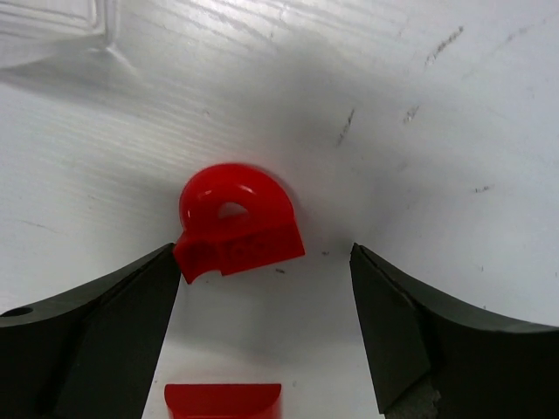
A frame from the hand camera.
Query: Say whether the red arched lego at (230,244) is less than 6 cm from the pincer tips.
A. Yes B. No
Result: A. Yes
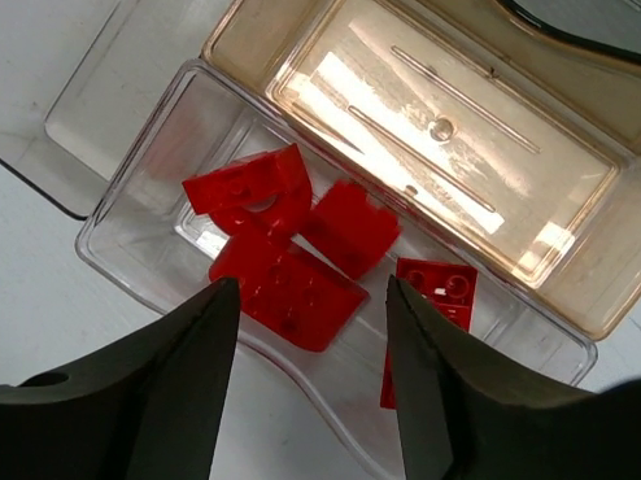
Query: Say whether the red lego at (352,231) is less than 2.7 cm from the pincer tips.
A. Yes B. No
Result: B. No
